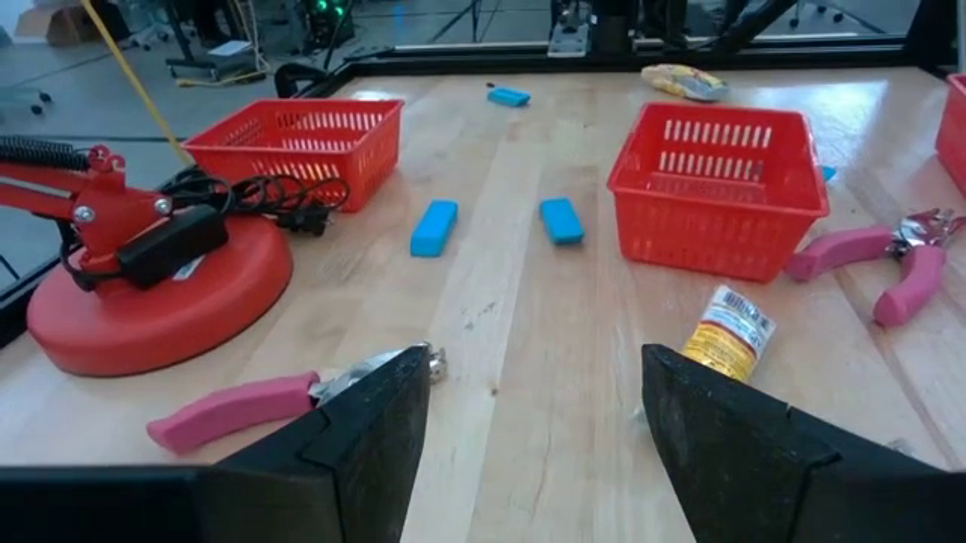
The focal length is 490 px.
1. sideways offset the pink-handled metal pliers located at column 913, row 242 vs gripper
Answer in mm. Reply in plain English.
For the fingers to line up with the pink-handled metal pliers located at column 913, row 242, the hand should shift 245 mm right.
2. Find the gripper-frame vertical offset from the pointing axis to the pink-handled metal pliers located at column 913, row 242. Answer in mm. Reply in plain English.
The up/down offset of the pink-handled metal pliers located at column 913, row 242 from the tool axis, in the gripper's frame, is 23 mm down.
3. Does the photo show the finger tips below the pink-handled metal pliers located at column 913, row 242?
Yes.
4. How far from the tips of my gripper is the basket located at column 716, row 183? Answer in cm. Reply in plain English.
The gap between the jaw tips and the basket located at column 716, row 183 is about 33.7 cm.
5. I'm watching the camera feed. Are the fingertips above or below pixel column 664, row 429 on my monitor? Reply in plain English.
The fingertips appear above pixel column 664, row 429 in the camera image.
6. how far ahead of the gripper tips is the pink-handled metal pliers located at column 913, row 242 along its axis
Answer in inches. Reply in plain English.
Ignoring sideways offset, the pink-handled metal pliers located at column 913, row 242 is ahead of the fingertips along the tool axis by 7.2 in.
